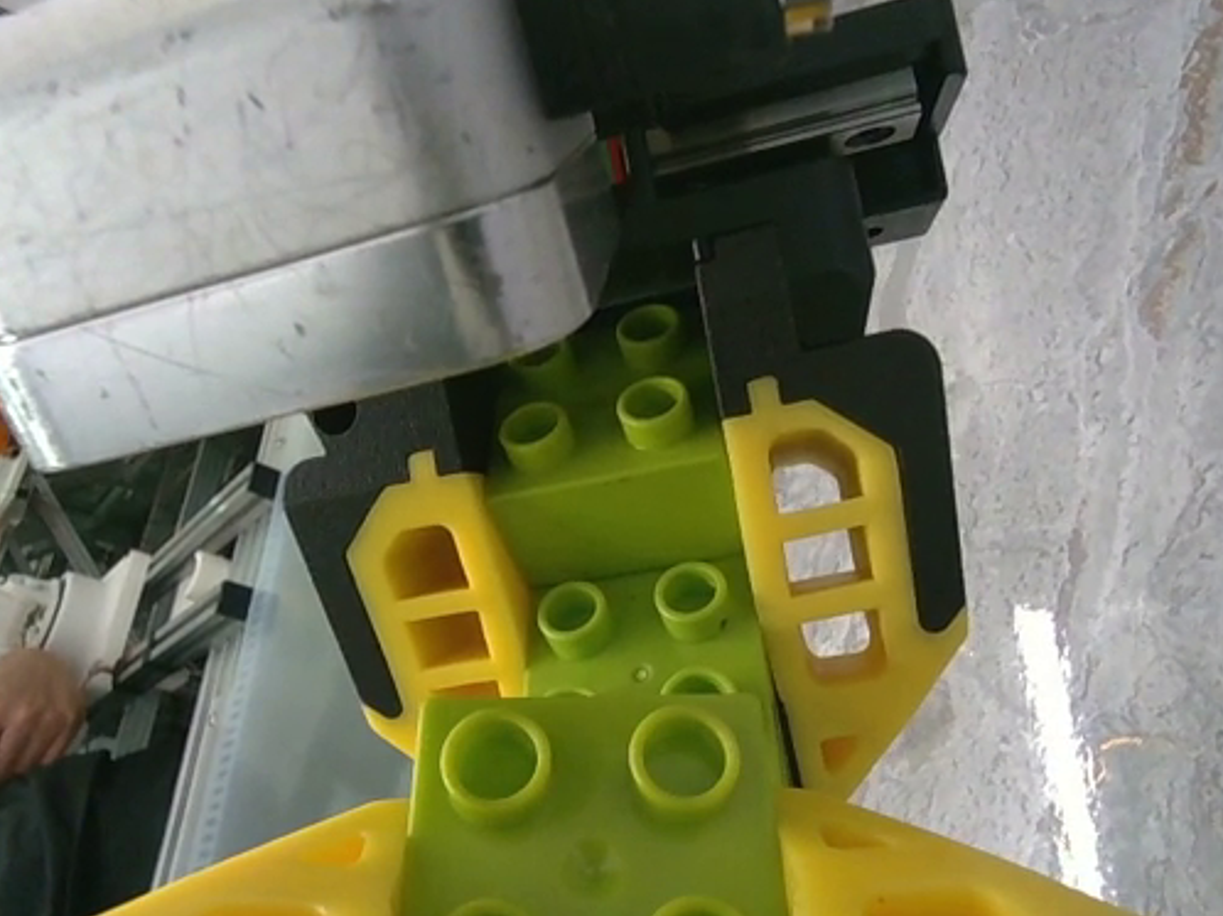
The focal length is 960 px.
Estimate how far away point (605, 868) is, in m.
0.078
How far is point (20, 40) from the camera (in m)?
0.056
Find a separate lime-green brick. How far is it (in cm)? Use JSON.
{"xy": [607, 485], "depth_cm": 11.8}
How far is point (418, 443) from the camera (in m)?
0.121
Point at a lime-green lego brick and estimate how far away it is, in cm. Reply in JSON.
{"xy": [558, 838], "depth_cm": 8.0}
